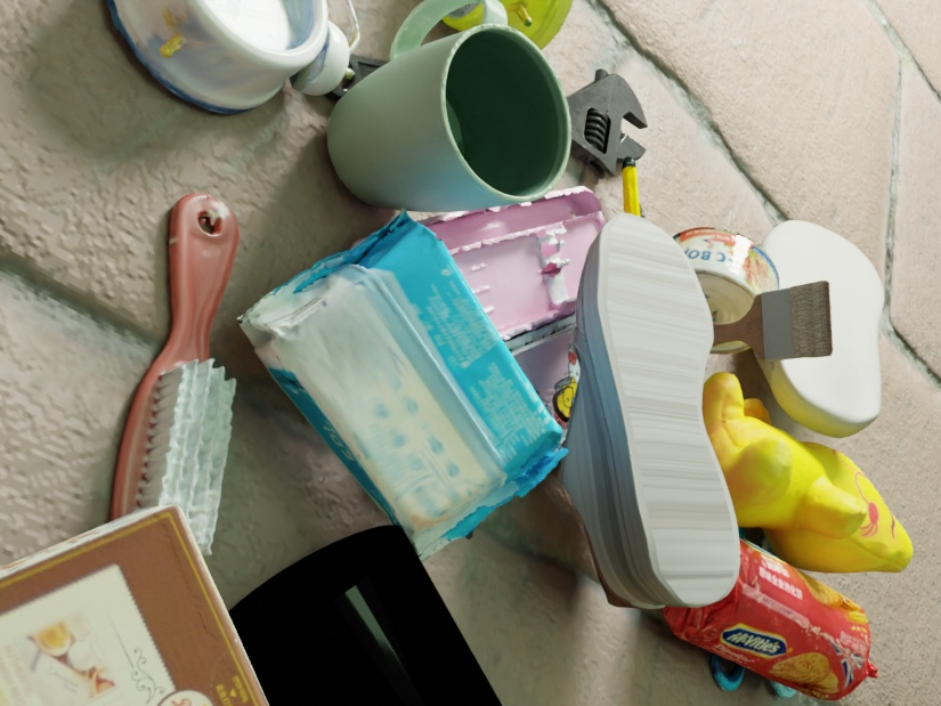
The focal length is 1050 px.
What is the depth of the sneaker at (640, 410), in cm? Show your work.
Edges: (618, 214), (668, 607)
True span parallel to the image plane ≈ 22.7 cm
Apparent span = sqrt((668 - 618)^2 + (607 - 214)^2) = 396 px
Depth = focal length * true span / apparent span = 1050 * 22.7 / 396 = 60.2 cm
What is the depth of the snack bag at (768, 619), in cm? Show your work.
Edges: (663, 608), (842, 697)
True span parallel to the image plane ≈ 13.1 cm
Apparent span = sqrt((842 - 663)^2 + (697 - 608)^2) = 200 px
Depth = focal length * true span / apparent span = 1050 * 13.1 / 200 = 68.8 cm
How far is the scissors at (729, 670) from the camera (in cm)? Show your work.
Edges: (749, 528), (777, 697)
True span parallel to the image plane ≈ 12.1 cm
Apparent span = sqrt((777 - 749)^2 + (697 - 528)^2) = 171 px
Depth = focal length * true span / apparent span = 1050 * 12.1 / 171 = 74.3 cm
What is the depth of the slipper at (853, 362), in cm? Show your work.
Edges: (819, 225), (818, 433)
True span parallel to the image plane ≈ 16.3 cm
Apparent span = sqrt((819 - 818)^2 + (433 - 225)^2) = 208 px
Depth = focal length * true span / apparent span = 1050 * 16.3 / 208 = 82.3 cm
